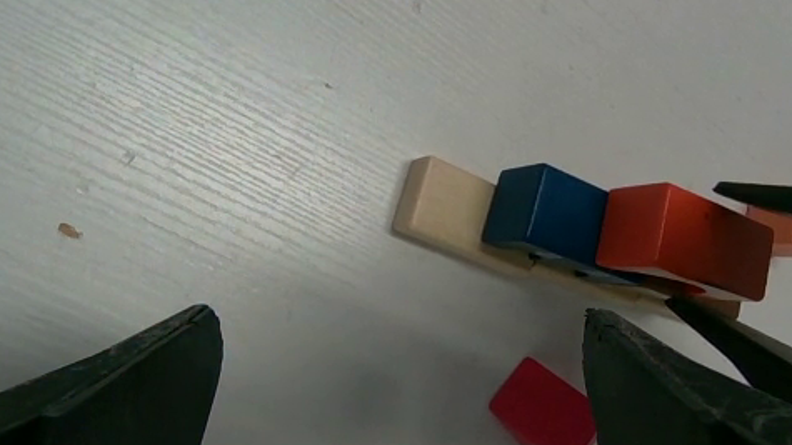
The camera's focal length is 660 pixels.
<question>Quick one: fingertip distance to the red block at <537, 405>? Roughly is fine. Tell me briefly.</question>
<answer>The gap from the gripper tips to the red block at <537, 405> is around 6 inches.</answer>
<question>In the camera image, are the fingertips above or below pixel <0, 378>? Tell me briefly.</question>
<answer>In the camera image, the fingertips are above pixel <0, 378>.</answer>
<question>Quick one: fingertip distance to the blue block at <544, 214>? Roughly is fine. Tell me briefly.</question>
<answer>The gap from the gripper tips to the blue block at <544, 214> is around 4 inches.</answer>
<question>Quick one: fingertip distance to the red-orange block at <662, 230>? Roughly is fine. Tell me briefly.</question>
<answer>The gap from the gripper tips to the red-orange block at <662, 230> is around 5 inches.</answer>
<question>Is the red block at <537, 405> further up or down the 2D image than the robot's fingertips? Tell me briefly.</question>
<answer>In the 2D image, the red block at <537, 405> appears further down.</answer>
